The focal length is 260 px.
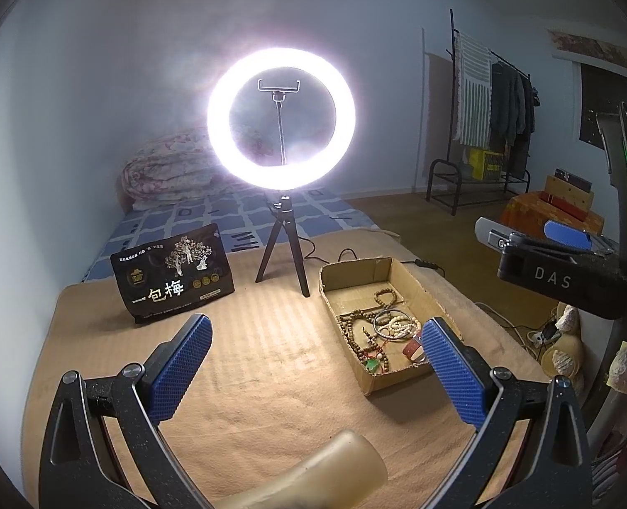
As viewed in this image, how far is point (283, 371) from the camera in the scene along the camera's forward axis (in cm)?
36.3

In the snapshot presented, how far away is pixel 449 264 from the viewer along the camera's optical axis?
1.18 m

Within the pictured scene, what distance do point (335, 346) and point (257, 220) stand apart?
23.59 inches

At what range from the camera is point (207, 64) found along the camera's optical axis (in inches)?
43.79

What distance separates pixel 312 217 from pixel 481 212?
1.69 m

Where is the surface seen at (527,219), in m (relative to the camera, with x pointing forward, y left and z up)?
(1.177, -1.345, 0.202)

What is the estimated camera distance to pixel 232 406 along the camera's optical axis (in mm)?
303

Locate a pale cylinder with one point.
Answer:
(314, 477)

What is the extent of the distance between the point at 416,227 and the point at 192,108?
1.59 m

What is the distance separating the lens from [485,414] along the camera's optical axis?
0.181 feet

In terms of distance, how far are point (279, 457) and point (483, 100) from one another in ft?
7.93

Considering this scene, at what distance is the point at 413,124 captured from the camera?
1853mm

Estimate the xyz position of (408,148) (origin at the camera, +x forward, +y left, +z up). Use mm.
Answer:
(1960, -823, 904)

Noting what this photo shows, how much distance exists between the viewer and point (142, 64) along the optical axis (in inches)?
36.82

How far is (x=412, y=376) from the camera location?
0.32m

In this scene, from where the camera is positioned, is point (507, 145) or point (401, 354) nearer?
point (401, 354)

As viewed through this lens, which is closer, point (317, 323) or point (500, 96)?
point (317, 323)

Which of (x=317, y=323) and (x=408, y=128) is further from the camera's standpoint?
(x=408, y=128)
